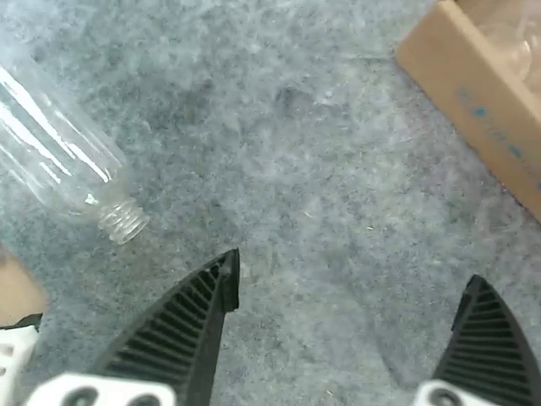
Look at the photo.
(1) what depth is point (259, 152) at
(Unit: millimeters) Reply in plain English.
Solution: Seen from the camera, point (259, 152) lies at a depth of 195 millimeters.
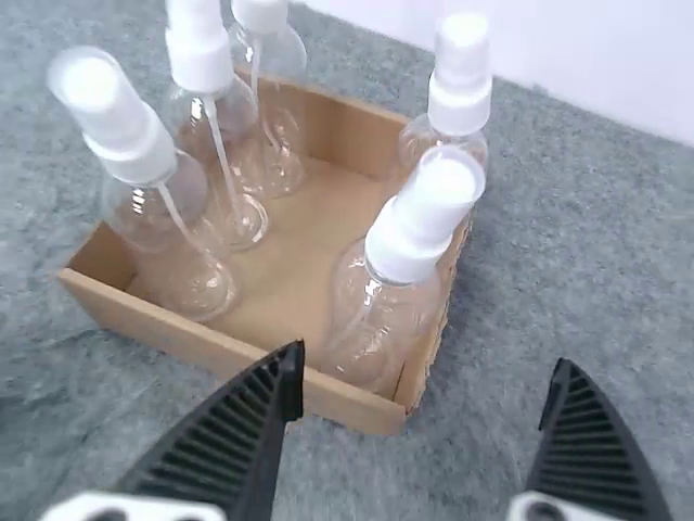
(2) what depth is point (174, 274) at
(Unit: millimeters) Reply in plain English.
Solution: Seen from the camera, point (174, 274) lies at a depth of 223 millimeters.
